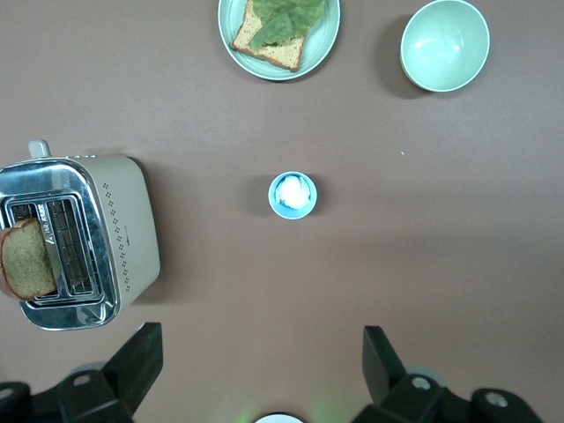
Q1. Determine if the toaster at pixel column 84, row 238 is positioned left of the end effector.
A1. yes

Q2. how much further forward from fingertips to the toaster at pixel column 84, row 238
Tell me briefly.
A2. Approx. 31.2 centimeters.

